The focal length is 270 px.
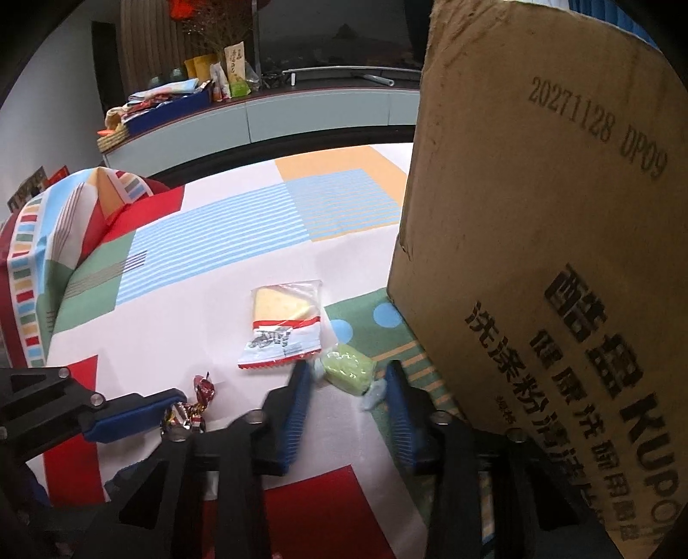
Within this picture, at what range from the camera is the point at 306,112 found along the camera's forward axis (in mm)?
902

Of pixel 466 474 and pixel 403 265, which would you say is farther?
pixel 403 265

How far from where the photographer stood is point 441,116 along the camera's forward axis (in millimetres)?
61

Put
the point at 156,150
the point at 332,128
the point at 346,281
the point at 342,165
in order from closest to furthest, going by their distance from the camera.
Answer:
1. the point at 346,281
2. the point at 342,165
3. the point at 156,150
4. the point at 332,128

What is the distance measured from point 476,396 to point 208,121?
3.752ft

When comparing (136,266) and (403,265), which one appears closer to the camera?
(403,265)

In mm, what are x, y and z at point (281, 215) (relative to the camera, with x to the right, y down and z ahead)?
(-54, -67, 207)

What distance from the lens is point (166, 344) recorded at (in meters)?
0.132

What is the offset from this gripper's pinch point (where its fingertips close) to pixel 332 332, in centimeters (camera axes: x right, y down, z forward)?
(-1.0, -1.7, 1.3)

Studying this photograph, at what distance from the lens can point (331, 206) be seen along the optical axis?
0.705 ft

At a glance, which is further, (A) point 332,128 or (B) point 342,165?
(A) point 332,128

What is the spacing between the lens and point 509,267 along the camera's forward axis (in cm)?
6.2

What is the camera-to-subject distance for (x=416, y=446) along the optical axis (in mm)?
67

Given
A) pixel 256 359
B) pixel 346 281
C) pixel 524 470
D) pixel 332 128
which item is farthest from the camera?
pixel 332 128

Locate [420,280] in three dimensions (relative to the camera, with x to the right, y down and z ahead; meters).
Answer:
(0.031, -0.007, 0.112)

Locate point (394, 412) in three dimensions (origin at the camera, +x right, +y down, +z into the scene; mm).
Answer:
(18, 45, 95)

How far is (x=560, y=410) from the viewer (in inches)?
2.10

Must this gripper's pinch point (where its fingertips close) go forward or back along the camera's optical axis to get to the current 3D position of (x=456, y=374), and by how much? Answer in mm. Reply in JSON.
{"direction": "back", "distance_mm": 21}

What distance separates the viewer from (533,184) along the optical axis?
0.148ft

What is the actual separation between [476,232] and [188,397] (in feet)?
0.487

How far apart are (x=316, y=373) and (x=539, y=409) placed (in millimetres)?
99

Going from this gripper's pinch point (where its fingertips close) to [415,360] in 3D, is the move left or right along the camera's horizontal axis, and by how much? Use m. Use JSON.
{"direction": "right", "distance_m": 0.034}

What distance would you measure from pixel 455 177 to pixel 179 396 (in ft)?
0.476

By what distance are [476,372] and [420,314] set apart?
40 millimetres

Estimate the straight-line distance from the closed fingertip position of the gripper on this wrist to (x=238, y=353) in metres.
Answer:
0.060

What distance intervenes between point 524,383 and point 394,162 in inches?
11.00

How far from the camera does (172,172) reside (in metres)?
0.844
